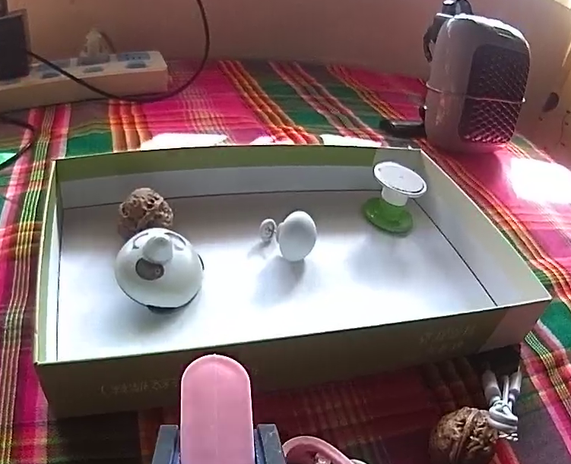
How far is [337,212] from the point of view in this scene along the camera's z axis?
0.299 meters

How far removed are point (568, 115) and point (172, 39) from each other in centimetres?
66.8

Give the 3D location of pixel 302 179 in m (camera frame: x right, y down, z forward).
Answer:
(0.011, -0.034, 0.306)

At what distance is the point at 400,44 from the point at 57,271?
56.7 centimetres

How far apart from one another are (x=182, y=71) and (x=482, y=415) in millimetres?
456

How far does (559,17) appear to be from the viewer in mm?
644

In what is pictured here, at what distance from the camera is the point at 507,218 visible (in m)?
0.349

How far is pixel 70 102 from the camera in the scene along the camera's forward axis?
40.2 centimetres

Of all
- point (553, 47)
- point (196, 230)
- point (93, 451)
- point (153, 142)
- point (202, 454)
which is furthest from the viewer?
point (553, 47)

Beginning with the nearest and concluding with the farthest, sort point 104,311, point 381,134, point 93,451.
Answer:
point 93,451
point 104,311
point 381,134

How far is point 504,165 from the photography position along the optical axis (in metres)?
0.446

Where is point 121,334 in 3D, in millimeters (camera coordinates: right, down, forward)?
(-72, 44, 193)

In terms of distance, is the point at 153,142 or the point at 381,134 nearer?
the point at 153,142

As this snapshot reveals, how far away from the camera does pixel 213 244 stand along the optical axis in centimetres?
25.3

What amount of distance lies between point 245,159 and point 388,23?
0.428 m

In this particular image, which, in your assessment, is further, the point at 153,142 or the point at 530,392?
the point at 153,142

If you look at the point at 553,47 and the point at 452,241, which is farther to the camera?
the point at 553,47

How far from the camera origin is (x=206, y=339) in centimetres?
20.1

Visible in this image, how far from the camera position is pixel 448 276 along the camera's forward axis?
0.270m

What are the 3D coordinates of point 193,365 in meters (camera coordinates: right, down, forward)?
(-0.023, 0.034, 0.113)

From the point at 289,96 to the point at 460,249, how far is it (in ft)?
0.858

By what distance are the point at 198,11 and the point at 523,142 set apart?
0.422 m

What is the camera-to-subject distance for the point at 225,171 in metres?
0.283
